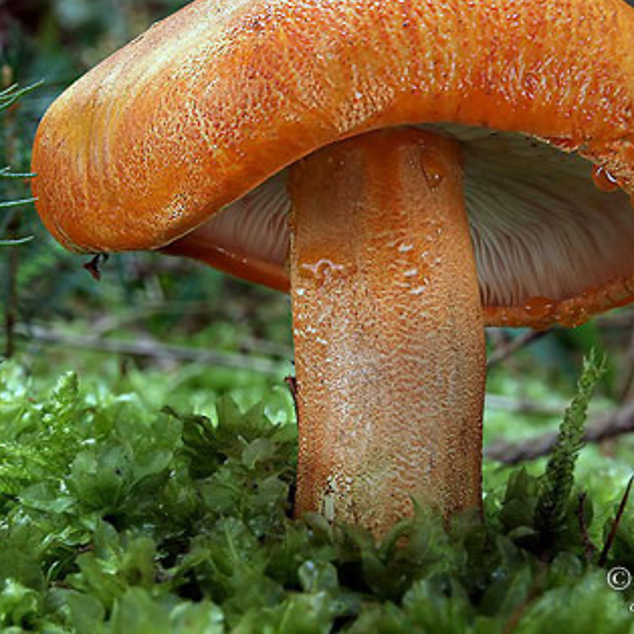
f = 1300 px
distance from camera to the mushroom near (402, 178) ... 7.7 inches
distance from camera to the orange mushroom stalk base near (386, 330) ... 7.6 inches
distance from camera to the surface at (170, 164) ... 6.7 inches
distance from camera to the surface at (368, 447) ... 7.5 inches
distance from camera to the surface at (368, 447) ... 7.5 inches
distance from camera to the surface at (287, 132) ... 6.5 inches
